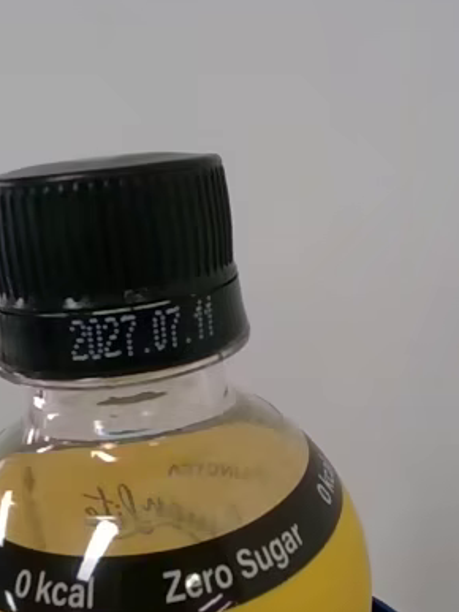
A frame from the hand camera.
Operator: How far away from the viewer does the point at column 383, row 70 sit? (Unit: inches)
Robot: Approx. 10.6 inches
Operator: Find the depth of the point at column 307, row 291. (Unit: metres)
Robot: Approx. 0.318 metres
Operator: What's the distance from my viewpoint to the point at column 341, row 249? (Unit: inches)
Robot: Approx. 11.9 inches
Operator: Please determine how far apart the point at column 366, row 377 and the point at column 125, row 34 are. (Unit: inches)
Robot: Approx. 8.4 inches
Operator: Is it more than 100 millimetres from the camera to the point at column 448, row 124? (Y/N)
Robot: Y
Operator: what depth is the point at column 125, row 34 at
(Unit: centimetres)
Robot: Approx. 33.3 centimetres
